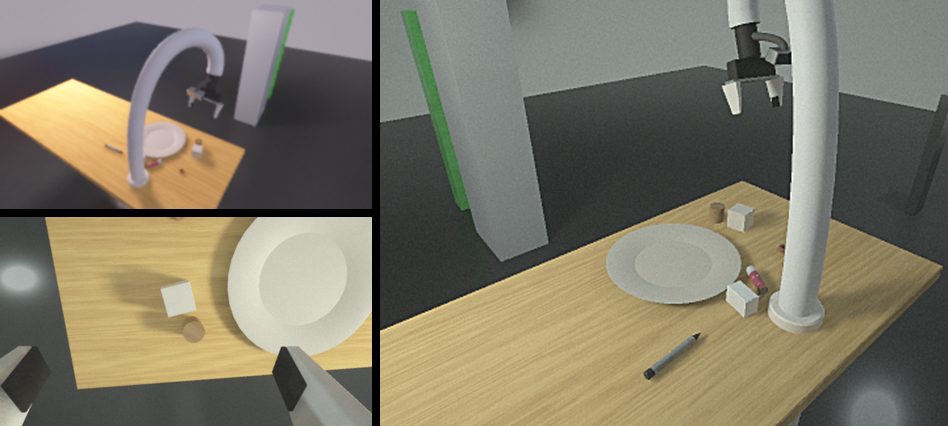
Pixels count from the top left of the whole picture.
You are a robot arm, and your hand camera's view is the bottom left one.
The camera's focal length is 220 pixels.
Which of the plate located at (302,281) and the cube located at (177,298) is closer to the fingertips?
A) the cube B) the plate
A
